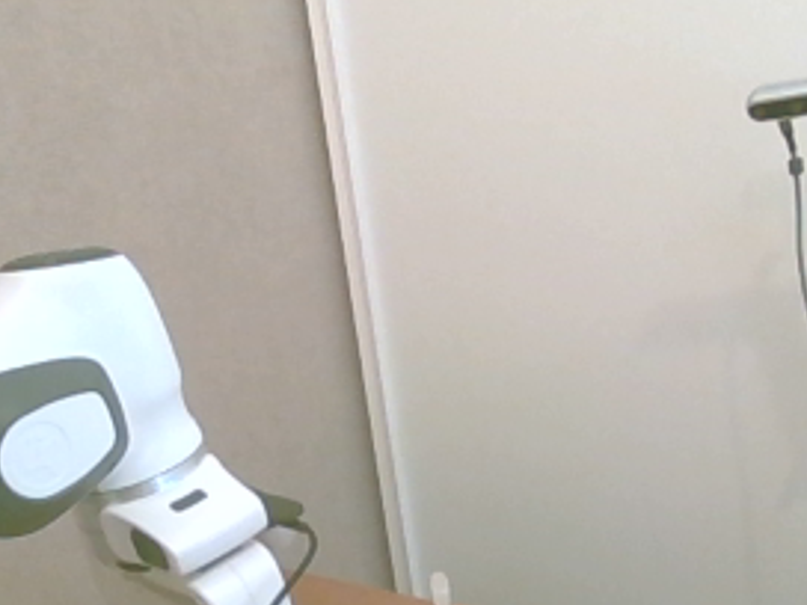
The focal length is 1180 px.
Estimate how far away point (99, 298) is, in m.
0.637
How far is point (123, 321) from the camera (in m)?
0.647
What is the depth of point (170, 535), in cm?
65.2
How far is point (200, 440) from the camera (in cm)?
70.1
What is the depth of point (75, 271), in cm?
63.0
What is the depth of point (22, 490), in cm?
58.8
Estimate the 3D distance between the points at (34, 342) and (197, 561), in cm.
14.5
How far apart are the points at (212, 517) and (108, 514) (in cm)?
6.2
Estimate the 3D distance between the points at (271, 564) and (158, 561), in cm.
6.3
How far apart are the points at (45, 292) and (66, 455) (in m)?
0.089
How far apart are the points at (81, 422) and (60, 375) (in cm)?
2.6
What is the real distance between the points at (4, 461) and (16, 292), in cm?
9.8
